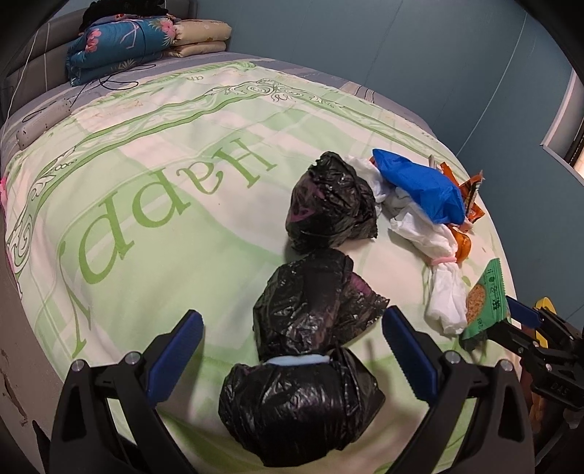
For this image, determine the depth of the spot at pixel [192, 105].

Depth: 31.7 centimeters.

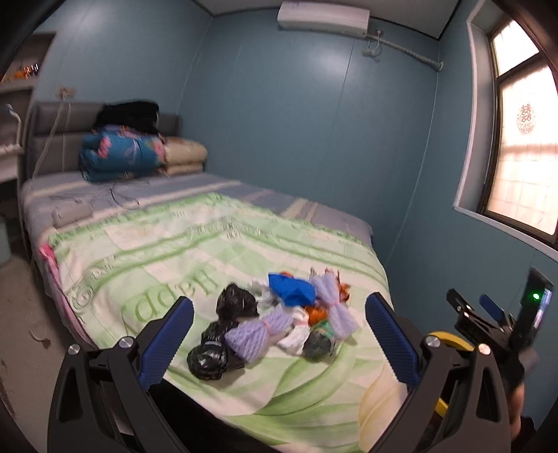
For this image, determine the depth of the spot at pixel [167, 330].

Depth: 8.4 centimeters.

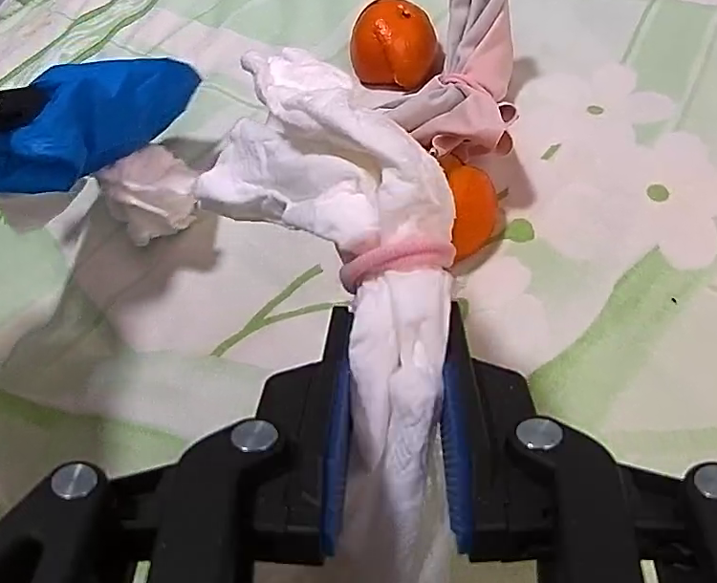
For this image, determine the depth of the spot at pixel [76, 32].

Depth: 50.2 centimeters.

